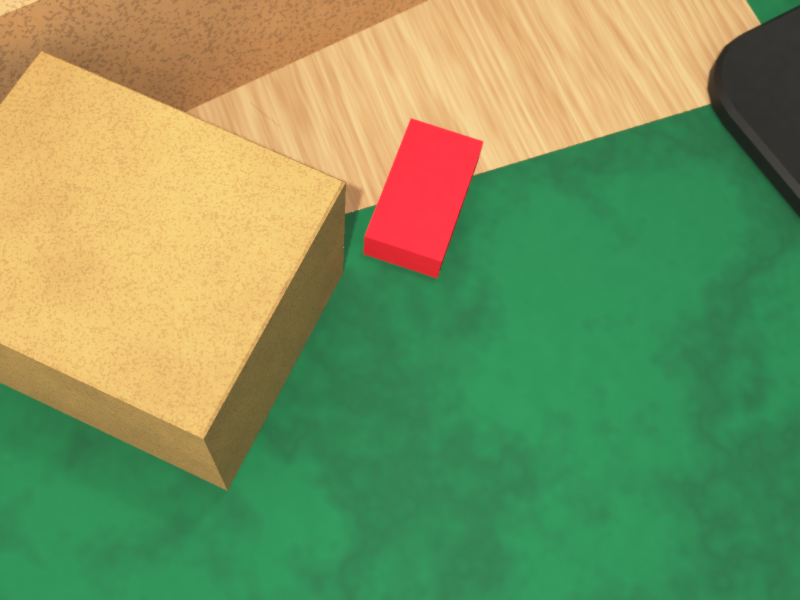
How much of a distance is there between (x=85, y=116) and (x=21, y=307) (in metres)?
0.057

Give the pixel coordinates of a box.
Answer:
(155,266)

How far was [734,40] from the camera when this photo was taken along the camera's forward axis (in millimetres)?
348

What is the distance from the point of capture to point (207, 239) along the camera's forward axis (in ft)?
0.804

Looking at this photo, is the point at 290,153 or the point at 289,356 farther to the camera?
the point at 290,153

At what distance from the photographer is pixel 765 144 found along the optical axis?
330 millimetres

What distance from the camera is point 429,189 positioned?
31.0 cm

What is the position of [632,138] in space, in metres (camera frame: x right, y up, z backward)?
(0.083, 0.058, -0.339)

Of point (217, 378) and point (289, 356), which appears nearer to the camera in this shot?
point (217, 378)

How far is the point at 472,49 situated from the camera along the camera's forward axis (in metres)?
0.349

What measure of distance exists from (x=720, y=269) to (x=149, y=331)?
0.191 metres

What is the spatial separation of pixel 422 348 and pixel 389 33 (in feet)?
0.404

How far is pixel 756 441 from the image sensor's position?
29.8cm

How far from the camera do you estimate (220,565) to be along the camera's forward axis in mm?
272

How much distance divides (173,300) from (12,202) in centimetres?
5.1

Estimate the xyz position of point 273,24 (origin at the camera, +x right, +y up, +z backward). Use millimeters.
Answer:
(-42, 92, -317)

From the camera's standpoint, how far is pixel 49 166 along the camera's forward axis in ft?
0.820

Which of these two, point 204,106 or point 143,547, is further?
point 204,106
